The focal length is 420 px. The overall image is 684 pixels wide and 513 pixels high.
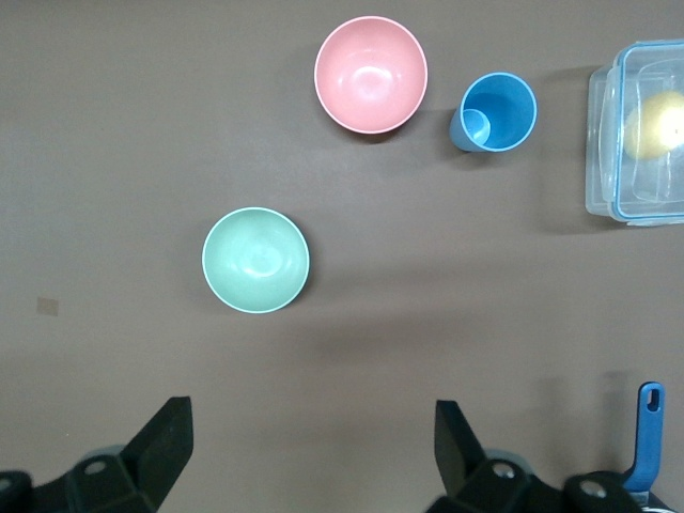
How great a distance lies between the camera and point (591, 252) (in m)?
0.57

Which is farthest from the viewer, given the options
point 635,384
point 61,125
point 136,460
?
point 635,384

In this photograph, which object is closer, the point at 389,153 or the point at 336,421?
the point at 389,153

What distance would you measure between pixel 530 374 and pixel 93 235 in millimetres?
648

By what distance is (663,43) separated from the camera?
0.47 metres

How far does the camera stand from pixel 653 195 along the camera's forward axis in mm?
513

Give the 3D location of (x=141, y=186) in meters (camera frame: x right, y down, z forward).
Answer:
(-0.277, -0.098, 0.562)

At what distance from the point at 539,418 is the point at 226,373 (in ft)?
1.51

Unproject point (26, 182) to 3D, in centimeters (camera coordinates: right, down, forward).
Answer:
(-43.6, -10.4, 56.1)

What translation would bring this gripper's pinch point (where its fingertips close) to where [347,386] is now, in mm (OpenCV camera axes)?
(15, 125, 432)

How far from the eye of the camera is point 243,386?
597 millimetres

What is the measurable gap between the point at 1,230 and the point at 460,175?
63.6cm

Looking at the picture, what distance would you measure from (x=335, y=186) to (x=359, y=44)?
17.9 cm

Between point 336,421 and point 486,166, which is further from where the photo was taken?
point 336,421

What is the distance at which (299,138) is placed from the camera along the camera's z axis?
554 mm

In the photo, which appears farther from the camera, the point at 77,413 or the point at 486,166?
the point at 77,413

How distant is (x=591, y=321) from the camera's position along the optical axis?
22.90 inches

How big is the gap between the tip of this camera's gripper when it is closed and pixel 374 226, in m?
0.42

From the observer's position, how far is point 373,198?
0.56 m

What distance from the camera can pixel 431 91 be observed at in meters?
0.55

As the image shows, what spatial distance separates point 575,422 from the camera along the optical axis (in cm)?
60.0

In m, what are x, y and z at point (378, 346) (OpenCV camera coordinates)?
(0.048, 0.126, 0.588)

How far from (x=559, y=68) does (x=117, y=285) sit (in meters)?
0.67

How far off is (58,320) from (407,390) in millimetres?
510

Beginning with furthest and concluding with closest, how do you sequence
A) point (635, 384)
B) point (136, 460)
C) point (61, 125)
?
point (635, 384)
point (61, 125)
point (136, 460)

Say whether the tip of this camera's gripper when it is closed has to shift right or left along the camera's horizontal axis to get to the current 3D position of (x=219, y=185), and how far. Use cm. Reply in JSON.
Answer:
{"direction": "left", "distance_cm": 16.0}

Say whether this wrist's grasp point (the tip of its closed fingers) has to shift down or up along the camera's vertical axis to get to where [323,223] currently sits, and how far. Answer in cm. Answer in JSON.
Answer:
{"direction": "up", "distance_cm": 10.7}
